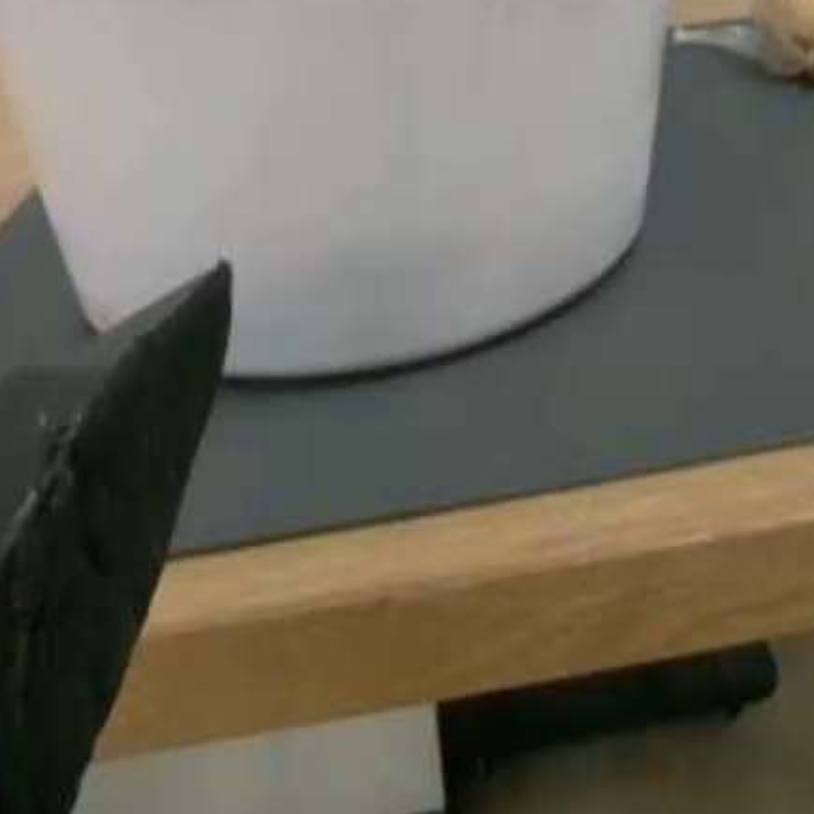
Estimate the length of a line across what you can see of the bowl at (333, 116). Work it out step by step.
Actual size ≈ 17.5 cm
Endpoints: (31, 154), (662, 75)
Size in pixels = √((662 - 31)² + (154 - 75)²) = 636 px
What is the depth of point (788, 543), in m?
0.197
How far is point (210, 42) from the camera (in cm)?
20.2
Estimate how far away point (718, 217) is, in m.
0.311
